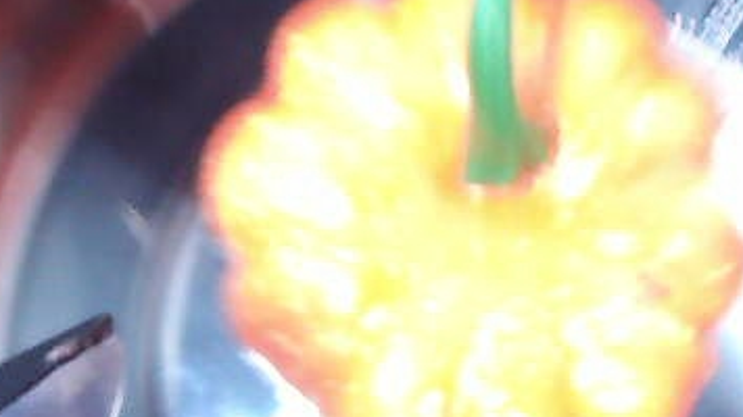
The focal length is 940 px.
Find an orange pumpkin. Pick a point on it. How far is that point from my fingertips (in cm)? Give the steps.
Where the fingertips would meet: at (452, 340), depth ≈ 13.4 cm
Orange pumpkin: at (489, 257), depth ≈ 12.4 cm
Ahead = object depth − fingertip depth = 12.4 − 13.4 = -1.0 cm
Right of the fingertips ≈ 0.5 cm
Down from the fingertips ≈ -1.3 cm
Distance = √(ahead² + right² + down²) = √((-1.0)² + 0.5² + (-1.3)²) = 1.7 cm
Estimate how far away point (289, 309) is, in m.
0.123
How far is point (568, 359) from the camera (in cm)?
12.0
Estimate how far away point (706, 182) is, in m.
0.125
